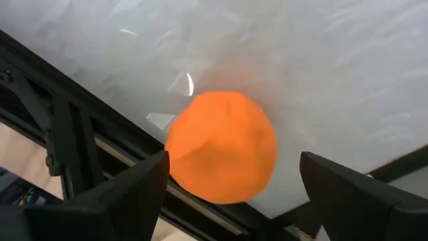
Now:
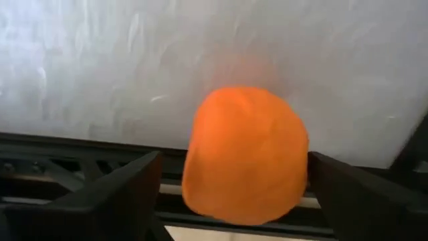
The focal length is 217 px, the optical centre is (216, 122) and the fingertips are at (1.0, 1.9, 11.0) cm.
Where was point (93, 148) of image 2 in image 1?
[72, 91]
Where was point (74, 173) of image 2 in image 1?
[40, 98]
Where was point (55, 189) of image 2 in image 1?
[10, 98]
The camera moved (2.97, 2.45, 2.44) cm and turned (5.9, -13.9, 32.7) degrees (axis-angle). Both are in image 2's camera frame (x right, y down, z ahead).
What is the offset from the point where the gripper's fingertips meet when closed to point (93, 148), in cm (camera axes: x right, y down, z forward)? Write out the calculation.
Match in image 1: (72, 91)
Lens distortion: small
Without the rotation = (72, 91) rotated by (-5.9, 13.9, -32.7) degrees = (146, 175)
Disparity in x = 146 - 93 = 53 px
Pixels from centre = 146 - 216 = -70 px
Depth = (focal length × move right - pixels from centre × move ahead) / disparity = (217 × 2.97 - (-70) × 2.44) / 53 = (644.49 - (-170.8)) / 53 = 815.29 / 53 = 15.4 cm
Right of the camera = (x - centre x) × depth / focal length = (93 - 216) × 15.4 / 217 = -8.7 cm
Down from the camera = (y - centre y) × depth / focal length = (148 - 122) × 15.4 / 217 = 1.8 cm
From the fingertips = (right, down, depth) - fingertips = (-8.7, 1.8, 15.4) - (1.0, 1.9, 11.0) = (-9.7, -0.1, 4.4) cm
Between the fingers? no
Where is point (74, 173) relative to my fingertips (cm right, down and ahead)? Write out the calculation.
Match in image 1: (40, 98)
Lens distortion: small
Without the rotation = (40, 98) rotated by (-5.9, 13.9, -32.7) degrees = (128, 194)
Disparity in x = 128 - 74 = 54 px
Pixels from centre = 128 - 216 = -88 px
Depth = (focal length × move right - pixels from centre × move ahead) / disparity = (217 × 2.97 - (-88) × 2.44) / 54 = (644.49 - (-214.72)) / 54 = 859.21 / 54 = 15.9 cm
Right of the camera = (x - centre x) × depth / focal length = (74 - 216) × 15.9 / 217 = -10.4 cm
Down from the camera = (y - centre y) × depth / focal length = (173 - 122) × 15.9 / 217 = 3.7 cm
From the fingertips = (right, down, depth) - fingertips = (-10.4, 3.7, 15.9) - (1.0, 1.9, 11.0) = (-11.4, 1.8, 4.9) cm
Between the fingers? no
